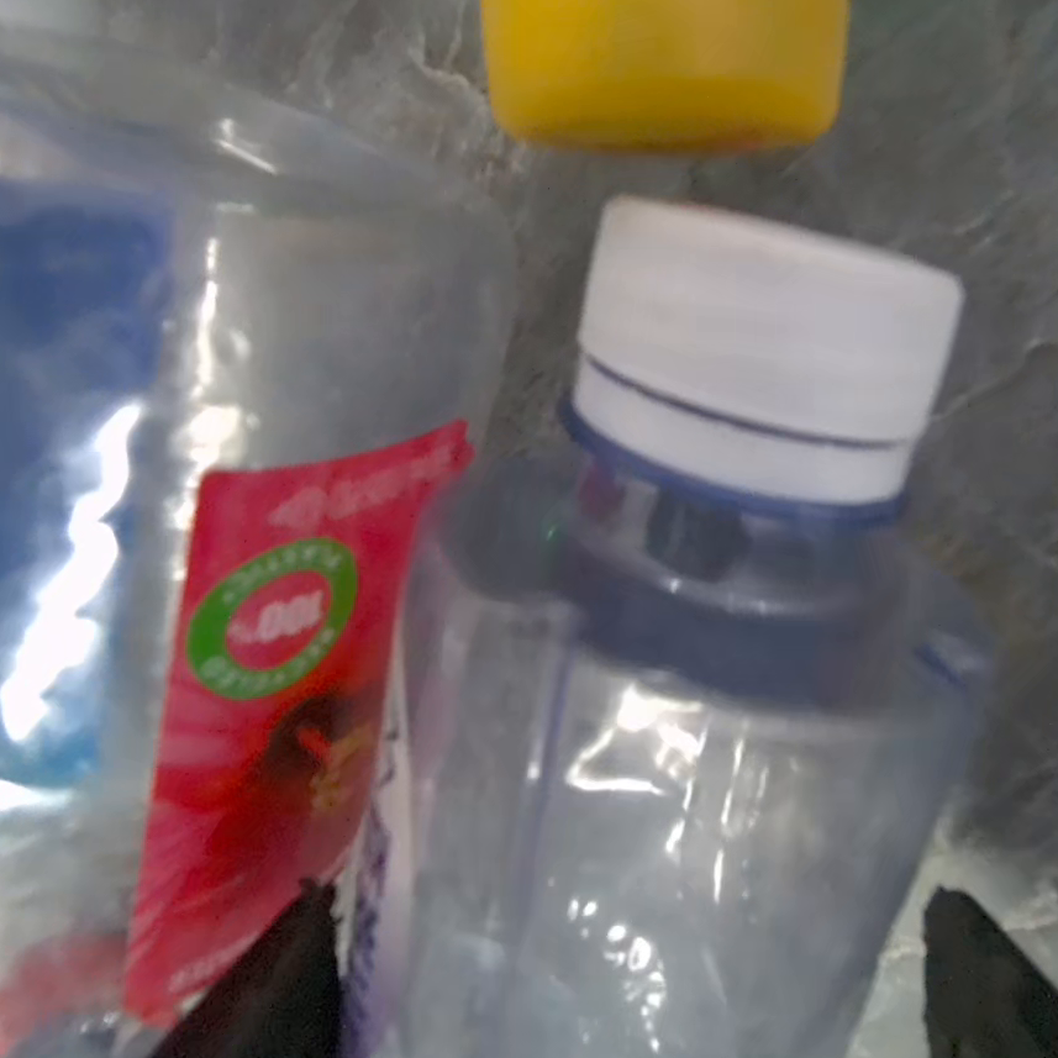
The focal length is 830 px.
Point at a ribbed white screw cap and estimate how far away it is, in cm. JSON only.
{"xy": [767, 345], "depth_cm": 6.2}
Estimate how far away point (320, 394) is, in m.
0.071
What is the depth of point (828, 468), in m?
0.065
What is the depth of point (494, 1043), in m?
0.069
